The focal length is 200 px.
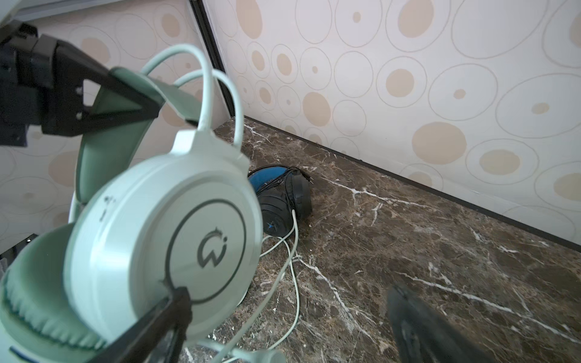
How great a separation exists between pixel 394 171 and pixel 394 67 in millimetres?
259

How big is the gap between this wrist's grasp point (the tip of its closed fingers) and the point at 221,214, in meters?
0.056

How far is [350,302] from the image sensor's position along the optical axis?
14.44 inches

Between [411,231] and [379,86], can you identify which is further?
[379,86]

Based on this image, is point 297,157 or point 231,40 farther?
point 231,40

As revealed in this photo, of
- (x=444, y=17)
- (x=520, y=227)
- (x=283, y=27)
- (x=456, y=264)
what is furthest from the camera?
(x=283, y=27)

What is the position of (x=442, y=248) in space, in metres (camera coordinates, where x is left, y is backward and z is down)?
(-0.304, -0.407, 0.130)

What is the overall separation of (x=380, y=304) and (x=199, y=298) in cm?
35.7

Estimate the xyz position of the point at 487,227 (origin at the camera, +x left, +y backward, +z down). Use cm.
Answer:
(-41.0, -42.3, 9.5)

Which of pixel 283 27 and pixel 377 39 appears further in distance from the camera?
pixel 283 27

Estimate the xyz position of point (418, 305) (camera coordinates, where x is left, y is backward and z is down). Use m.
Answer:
(-0.048, -0.076, 0.045)

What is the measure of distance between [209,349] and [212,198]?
365 millimetres

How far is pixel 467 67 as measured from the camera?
35.9 cm

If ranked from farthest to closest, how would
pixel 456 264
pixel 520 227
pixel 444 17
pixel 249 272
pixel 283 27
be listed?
pixel 283 27 > pixel 520 227 > pixel 456 264 > pixel 444 17 > pixel 249 272

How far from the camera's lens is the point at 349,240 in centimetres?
44.4

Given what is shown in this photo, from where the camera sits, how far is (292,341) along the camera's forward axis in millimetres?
341

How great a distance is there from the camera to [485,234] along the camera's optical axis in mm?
413

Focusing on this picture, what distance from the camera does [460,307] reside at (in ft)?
1.117

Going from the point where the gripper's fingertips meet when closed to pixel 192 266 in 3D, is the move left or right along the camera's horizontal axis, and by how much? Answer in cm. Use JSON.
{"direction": "left", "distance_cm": 5.0}

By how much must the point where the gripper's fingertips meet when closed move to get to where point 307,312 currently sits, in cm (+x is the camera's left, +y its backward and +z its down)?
(-3.2, -27.2, 17.4)

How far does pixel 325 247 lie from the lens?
440 mm

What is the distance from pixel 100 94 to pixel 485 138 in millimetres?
605

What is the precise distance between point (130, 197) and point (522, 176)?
0.609 metres

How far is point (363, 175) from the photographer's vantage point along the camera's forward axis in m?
0.560

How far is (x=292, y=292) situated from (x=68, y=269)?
36.3 cm

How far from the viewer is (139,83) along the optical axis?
0.203 metres

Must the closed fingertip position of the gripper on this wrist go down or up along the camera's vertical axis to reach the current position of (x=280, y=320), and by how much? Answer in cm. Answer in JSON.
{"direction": "down", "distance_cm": 18.5}
